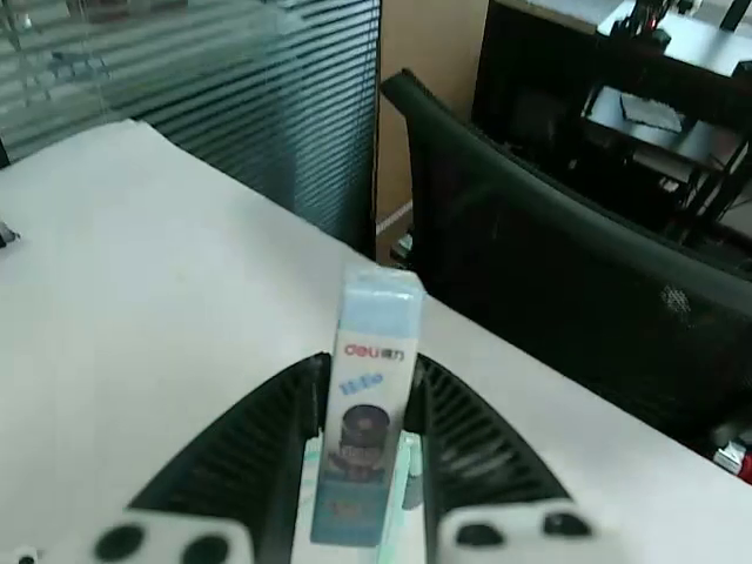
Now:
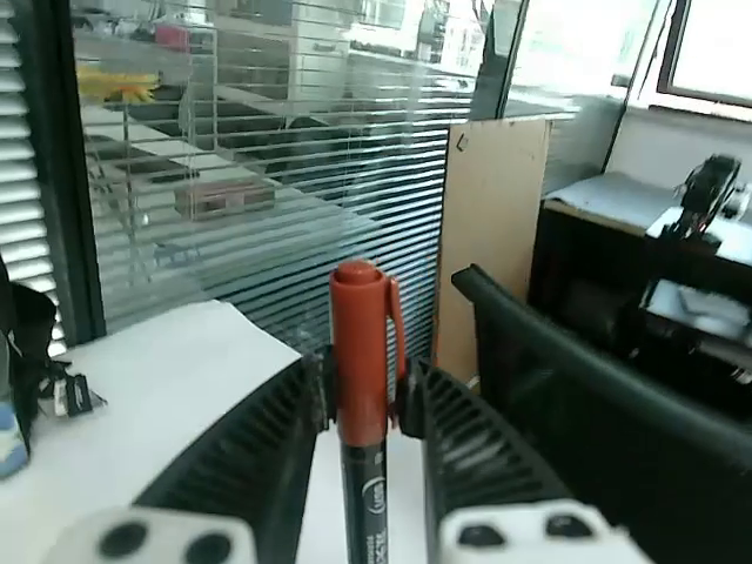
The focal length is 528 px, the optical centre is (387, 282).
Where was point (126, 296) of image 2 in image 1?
[25, 118]
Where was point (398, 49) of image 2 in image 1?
out of view
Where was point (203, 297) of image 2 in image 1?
[116, 117]
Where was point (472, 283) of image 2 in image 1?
[404, 94]
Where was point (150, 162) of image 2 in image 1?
out of view
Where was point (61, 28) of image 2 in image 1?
out of view
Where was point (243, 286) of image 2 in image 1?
[160, 102]
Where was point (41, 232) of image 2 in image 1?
out of view
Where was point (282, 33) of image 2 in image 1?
out of view
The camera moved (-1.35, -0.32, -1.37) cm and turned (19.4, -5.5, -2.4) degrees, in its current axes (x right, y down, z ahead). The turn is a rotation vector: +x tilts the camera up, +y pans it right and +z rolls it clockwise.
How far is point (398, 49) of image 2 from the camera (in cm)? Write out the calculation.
Match in image 1: out of view, so can't triangulate
Depth by eye: about 102.3 cm
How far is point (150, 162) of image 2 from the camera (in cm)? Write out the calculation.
Match in image 1: out of view, so can't triangulate
Depth by eye: about 73.8 cm
